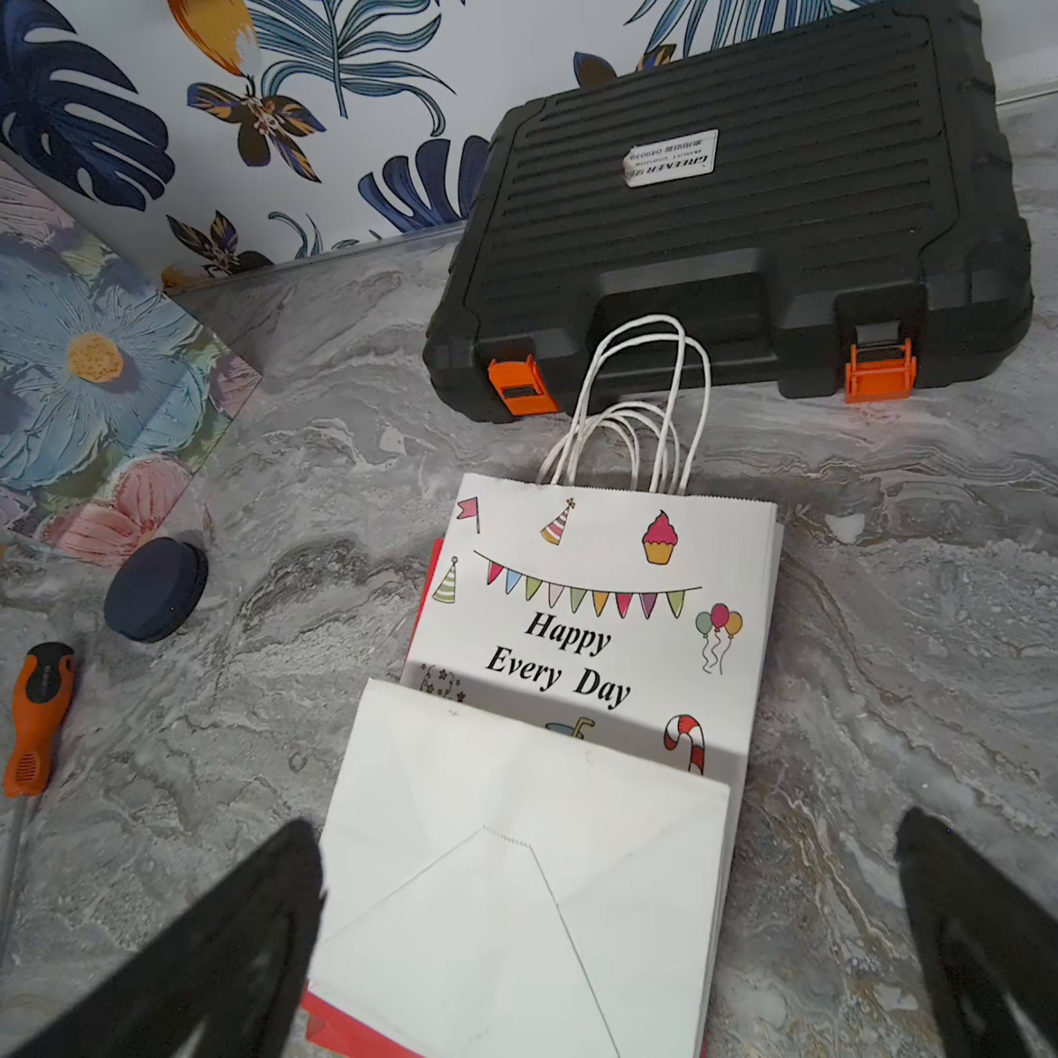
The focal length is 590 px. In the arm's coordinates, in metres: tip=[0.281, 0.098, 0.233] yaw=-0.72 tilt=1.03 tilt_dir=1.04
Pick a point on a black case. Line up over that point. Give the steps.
Black case: pixel (850, 229)
Spot straight below the gripper: (758, 883)
Offset right in the image ≈ 0.096 m
Offset up in the image ≈ 0.309 m
Image right, in the arm's axes = (cos(yaw), sin(yaw)) = (cos(-0.72), sin(-0.72)) = (0.752, -0.659)
Image up, in the arm's axes = (-sin(yaw), cos(yaw)) = (0.659, 0.752)
Move = offset right × image right + offset up × image up = 0.096 × (0.752, -0.659) + 0.309 × (0.659, 0.752) = (0.276, 0.169) m
Target = tip + move = (0.281, 0.098) + (0.276, 0.169) = (0.557, 0.267) m
Distance to move = √(0.276² + 0.169²) = 0.324 m
Already lined up (within 0.02 m)? 0.324 ≥ 0.02, so no
